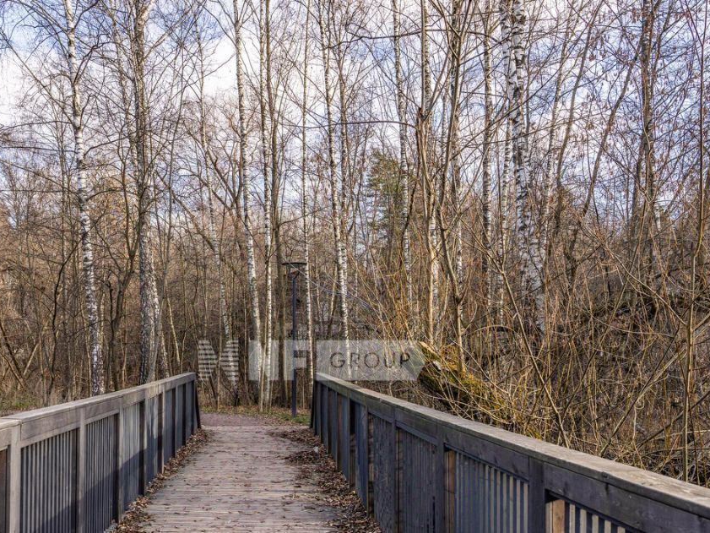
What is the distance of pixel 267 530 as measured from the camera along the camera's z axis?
5.92 m

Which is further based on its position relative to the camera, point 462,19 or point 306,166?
point 306,166

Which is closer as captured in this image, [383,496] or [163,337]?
[383,496]

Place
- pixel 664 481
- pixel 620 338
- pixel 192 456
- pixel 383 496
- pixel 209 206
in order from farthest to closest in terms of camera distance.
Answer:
pixel 209 206 → pixel 192 456 → pixel 620 338 → pixel 383 496 → pixel 664 481

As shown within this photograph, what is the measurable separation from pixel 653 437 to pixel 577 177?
4496mm

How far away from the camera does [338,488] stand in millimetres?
7757

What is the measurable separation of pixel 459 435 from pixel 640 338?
12.7 ft

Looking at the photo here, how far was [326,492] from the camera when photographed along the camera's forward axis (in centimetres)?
764

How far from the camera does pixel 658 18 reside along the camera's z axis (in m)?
6.27

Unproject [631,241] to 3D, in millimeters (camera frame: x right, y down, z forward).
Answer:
(2544, -234, 6805)

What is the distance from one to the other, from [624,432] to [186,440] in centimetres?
715

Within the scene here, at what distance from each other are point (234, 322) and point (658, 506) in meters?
28.0

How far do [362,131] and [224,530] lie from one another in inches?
743

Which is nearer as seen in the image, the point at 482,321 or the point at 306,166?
the point at 482,321

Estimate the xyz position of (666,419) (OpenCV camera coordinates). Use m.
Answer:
(2.63, 1.29, 6.25)

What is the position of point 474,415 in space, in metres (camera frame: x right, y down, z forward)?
(1.06, 1.32, 6.45)

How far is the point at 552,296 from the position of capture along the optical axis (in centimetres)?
761

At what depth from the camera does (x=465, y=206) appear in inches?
330

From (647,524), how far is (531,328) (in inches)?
186

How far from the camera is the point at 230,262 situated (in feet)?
89.7

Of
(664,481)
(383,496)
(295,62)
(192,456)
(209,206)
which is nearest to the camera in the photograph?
(664,481)

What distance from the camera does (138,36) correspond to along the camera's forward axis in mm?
14210

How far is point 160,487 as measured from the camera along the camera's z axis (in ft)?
25.4
